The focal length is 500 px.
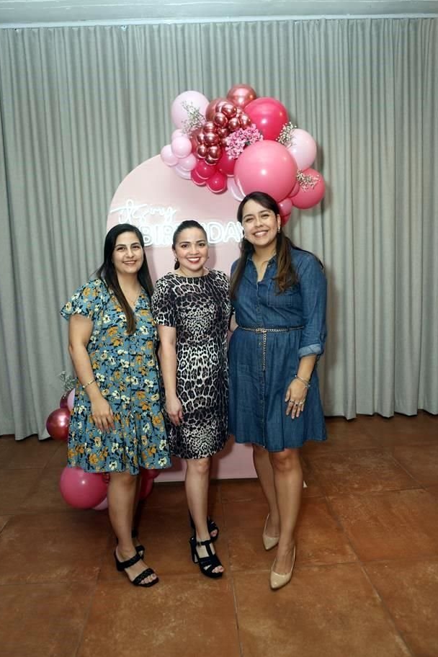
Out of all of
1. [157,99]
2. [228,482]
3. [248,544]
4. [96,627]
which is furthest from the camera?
[157,99]

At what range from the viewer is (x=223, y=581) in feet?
6.53

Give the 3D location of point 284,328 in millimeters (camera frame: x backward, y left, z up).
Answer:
(-1915, -248, 1)

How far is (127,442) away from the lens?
76.9 inches

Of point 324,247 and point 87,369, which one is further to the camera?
point 324,247

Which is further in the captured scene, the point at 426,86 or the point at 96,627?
the point at 426,86

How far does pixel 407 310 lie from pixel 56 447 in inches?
105

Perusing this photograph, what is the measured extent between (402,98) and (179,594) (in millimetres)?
3356

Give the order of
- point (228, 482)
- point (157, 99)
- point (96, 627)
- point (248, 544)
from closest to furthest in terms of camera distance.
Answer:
point (96, 627) → point (248, 544) → point (228, 482) → point (157, 99)

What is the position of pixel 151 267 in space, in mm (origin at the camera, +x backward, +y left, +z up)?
(-2677, 358, 324)

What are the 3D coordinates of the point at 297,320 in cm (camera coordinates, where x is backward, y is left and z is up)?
(-192, -30, 3)

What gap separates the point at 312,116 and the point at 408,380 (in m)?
2.01

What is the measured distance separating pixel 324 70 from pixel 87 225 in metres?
1.93

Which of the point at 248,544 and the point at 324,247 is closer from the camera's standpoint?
the point at 248,544

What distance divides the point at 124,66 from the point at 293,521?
2995 mm

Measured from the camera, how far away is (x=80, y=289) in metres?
1.93

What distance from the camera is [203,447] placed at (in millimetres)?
2062

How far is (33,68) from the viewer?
3.33 m

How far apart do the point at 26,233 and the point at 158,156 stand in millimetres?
1302

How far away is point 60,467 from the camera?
10.3ft

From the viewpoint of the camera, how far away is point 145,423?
197 cm

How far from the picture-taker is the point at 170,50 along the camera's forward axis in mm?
3335

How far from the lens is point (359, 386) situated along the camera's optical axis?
379cm
